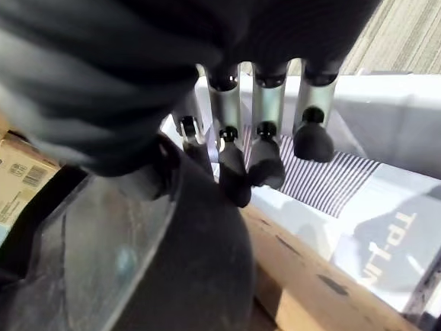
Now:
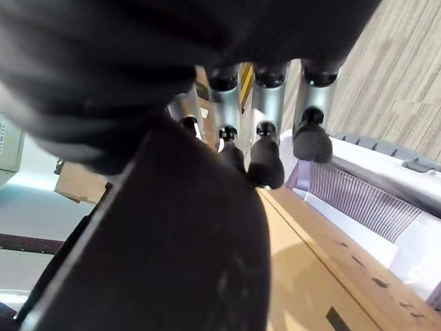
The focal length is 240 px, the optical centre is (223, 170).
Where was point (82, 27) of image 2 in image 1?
on the gripper
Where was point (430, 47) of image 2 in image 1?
hidden
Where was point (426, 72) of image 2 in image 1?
hidden
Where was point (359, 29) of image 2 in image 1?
on the gripper
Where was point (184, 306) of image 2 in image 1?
on the gripper
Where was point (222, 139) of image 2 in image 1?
on the gripper
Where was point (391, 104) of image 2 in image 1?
hidden
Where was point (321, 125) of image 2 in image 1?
on the gripper
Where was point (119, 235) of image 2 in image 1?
on the gripper
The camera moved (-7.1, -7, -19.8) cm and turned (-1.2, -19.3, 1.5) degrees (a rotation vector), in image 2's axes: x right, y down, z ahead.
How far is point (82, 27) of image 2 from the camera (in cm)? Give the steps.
In image 1: it moves with the camera, so can't triangulate
Estimated depth ≈ 4.4 cm
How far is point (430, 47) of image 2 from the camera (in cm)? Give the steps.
In image 1: hidden, so can't triangulate
Estimated depth ≈ 78.5 cm
